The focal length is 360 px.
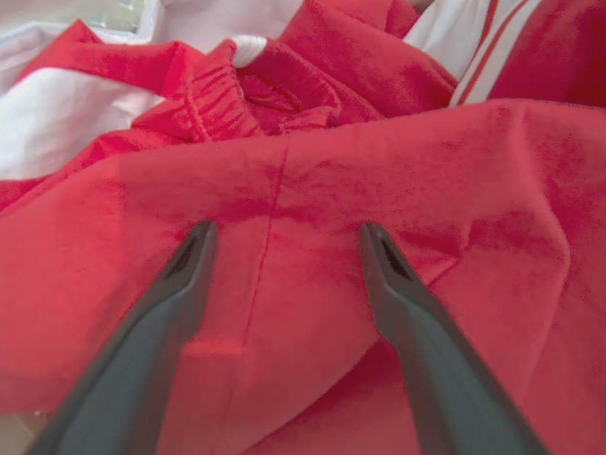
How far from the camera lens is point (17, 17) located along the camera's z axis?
95mm

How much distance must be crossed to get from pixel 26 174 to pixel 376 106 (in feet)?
0.428

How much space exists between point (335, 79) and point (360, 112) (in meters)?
0.018

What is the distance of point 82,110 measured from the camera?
0.346 feet

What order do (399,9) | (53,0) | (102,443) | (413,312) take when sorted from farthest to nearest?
(399,9)
(53,0)
(413,312)
(102,443)

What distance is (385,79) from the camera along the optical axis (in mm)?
147

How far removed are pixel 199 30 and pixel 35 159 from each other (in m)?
0.088

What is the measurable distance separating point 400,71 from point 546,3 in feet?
0.170

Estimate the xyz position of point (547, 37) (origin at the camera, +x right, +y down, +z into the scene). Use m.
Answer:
(0.075, -0.058, 0.107)

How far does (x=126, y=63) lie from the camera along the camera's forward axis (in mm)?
109

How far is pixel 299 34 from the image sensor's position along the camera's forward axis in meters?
0.146

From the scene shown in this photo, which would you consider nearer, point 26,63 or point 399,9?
point 26,63

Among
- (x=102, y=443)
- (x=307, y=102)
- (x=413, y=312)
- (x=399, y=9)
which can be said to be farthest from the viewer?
(x=399, y=9)

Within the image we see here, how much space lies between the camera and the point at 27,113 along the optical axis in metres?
0.096

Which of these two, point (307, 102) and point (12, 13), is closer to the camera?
point (12, 13)

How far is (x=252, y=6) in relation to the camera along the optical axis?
0.508 ft

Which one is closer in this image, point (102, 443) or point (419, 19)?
point (102, 443)

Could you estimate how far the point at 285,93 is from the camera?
0.459 feet

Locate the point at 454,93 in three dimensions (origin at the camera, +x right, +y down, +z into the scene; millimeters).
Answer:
(61, -54, 142)

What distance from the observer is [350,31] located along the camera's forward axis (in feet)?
0.467

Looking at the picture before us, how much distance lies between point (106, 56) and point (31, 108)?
0.090ft

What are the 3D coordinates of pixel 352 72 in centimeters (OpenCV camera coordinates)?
(2.1, -6.6, 14.8)
